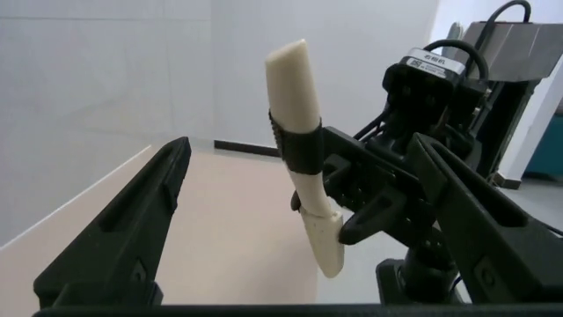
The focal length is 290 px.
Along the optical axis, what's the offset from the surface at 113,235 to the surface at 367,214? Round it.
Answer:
5 inches.
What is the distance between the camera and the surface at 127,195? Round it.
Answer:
4 inches.
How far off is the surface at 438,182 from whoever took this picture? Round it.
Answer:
4 inches.
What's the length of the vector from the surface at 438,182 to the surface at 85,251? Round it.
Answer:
4 inches.
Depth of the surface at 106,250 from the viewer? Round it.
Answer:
3 inches.
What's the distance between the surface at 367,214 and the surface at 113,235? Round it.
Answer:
7 inches.
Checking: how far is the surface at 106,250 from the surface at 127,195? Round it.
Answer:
1 inch.
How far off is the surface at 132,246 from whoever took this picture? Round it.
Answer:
3 inches.
